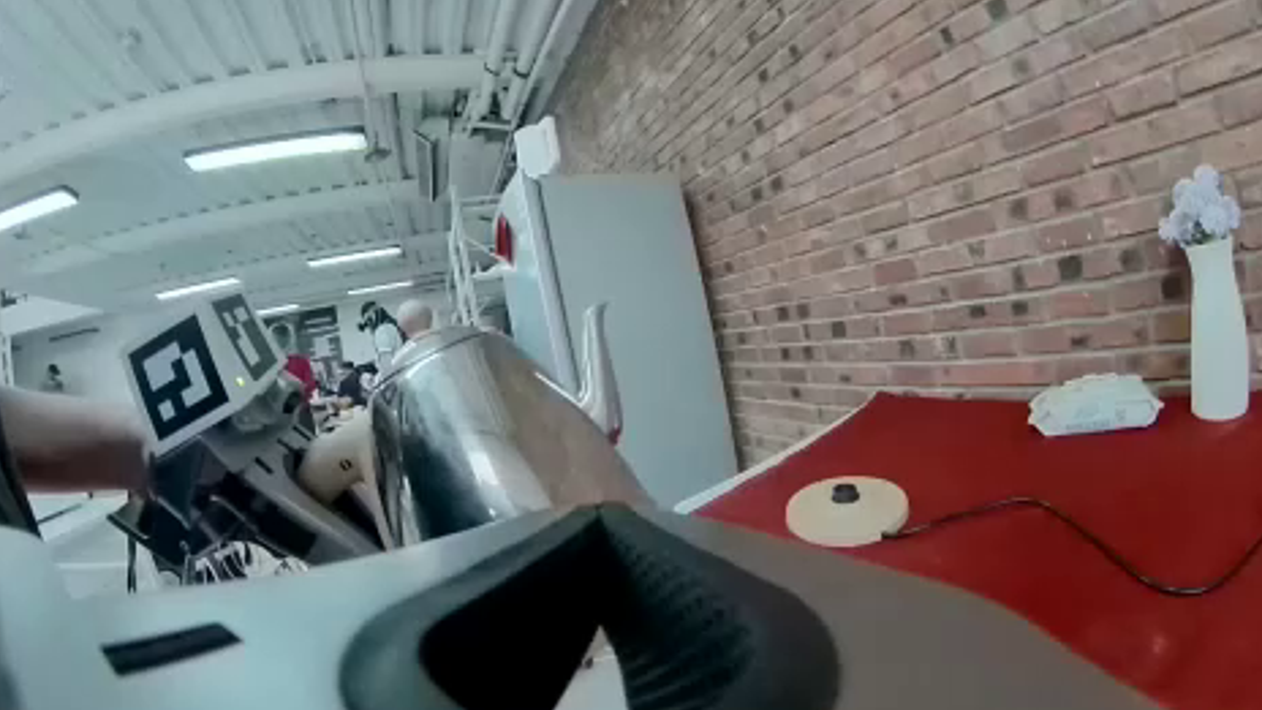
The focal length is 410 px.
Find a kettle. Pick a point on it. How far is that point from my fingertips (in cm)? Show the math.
Where the fingertips would meet: at (571, 497), depth ≈ 10.7 cm
Kettle: at (474, 439), depth ≈ 19.2 cm
Forward = object depth - fingertip depth = 19.2 - 10.7 = 8.5 cm
Right of the fingertips ≈ -5.3 cm
Down from the fingertips ≈ 1.3 cm
Distance = √(forward² + right² + down²) = √(8.5² + (-5.3)² + 1.3²) = 10.1 cm
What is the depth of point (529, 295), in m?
1.231
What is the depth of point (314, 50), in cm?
193.0
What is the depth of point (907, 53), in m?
0.642
